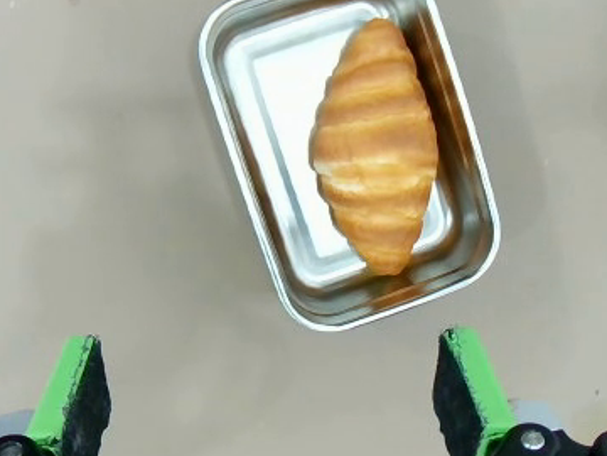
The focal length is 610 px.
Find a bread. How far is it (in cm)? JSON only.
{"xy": [373, 141], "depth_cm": 32.2}
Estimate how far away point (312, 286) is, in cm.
37.0
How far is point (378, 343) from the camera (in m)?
0.38
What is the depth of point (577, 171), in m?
0.37
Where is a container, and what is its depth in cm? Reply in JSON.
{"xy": [272, 43], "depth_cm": 35.6}
